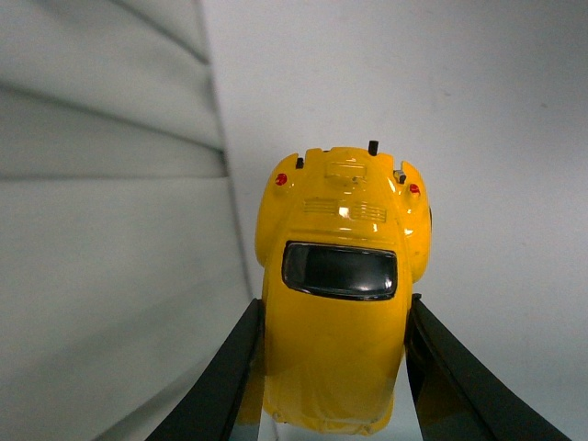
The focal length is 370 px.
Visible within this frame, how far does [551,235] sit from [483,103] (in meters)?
0.091

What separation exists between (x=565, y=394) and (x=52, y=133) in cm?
33.3

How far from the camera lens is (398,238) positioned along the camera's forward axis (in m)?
0.085

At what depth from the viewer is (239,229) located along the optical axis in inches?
12.40

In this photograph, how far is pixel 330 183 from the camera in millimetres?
90

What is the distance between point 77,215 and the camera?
0.171 m

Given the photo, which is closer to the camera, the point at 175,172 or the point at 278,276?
the point at 278,276

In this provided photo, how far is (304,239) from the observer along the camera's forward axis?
3.36 inches

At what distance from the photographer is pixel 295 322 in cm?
8.4

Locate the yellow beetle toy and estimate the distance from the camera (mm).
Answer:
[342, 284], 82 mm

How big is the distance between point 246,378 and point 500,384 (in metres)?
0.048

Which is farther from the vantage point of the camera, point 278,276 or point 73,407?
point 73,407

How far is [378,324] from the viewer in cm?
8.2

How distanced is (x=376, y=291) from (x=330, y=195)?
0.025 metres

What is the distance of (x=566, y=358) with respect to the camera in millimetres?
228

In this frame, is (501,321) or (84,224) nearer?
(84,224)

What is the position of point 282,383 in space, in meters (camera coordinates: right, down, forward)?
(-0.003, 0.039, 0.090)

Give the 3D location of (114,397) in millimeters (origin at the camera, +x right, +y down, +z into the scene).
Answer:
(-87, 83, 177)
